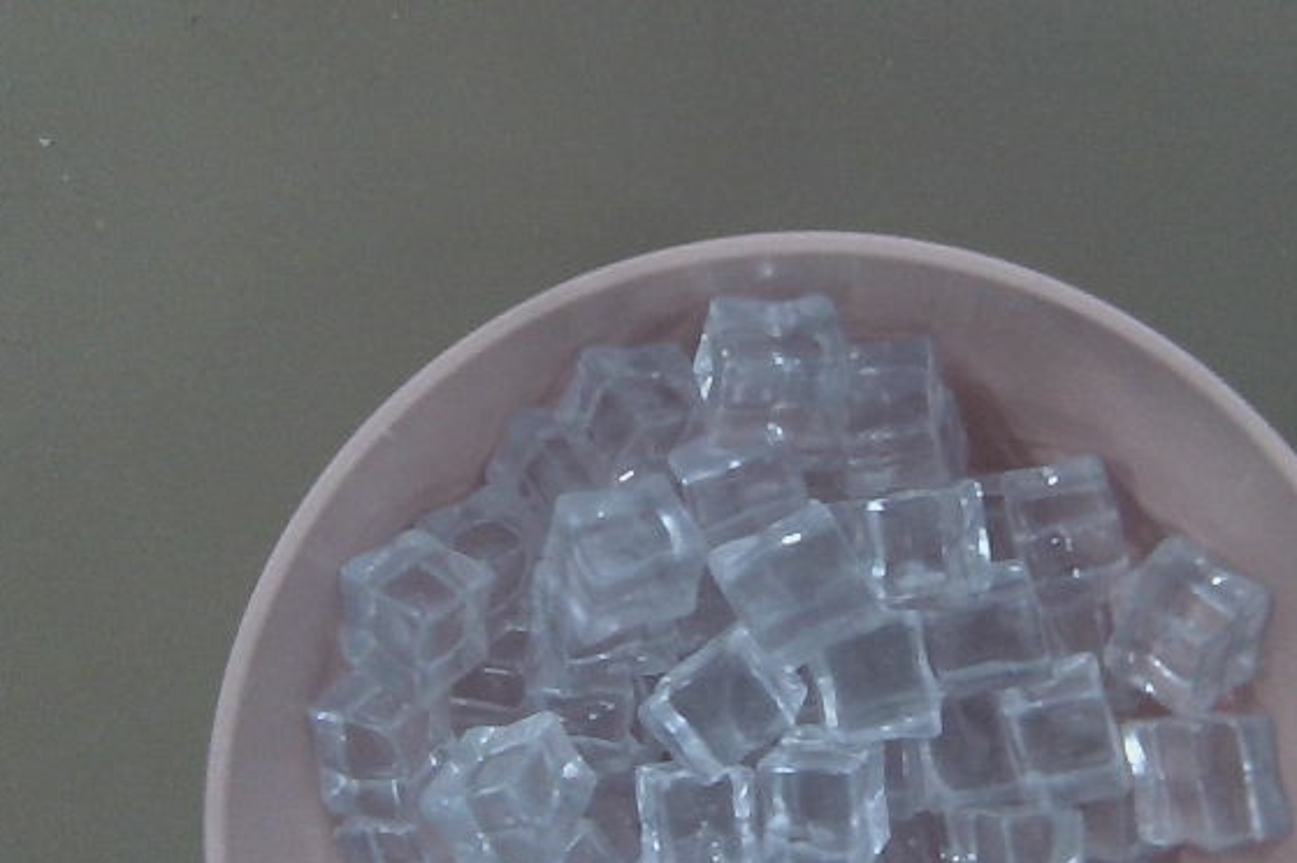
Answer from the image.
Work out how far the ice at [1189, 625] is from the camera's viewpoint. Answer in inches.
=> approximately 8.2 in
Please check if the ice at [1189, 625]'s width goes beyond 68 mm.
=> no
